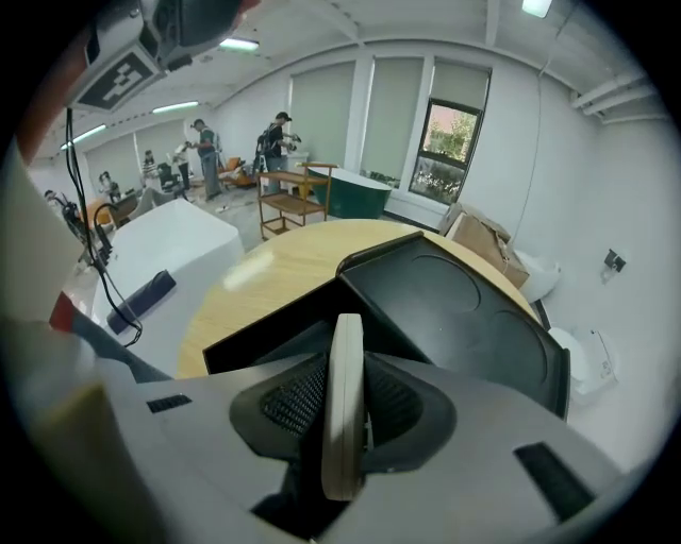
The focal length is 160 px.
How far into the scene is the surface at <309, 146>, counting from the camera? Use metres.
2.96 m
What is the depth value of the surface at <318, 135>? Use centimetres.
271 cm
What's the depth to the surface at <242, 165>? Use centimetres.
334 cm
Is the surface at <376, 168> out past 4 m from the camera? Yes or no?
no
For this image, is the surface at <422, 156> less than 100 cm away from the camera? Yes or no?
no
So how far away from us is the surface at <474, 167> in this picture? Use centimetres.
174 cm
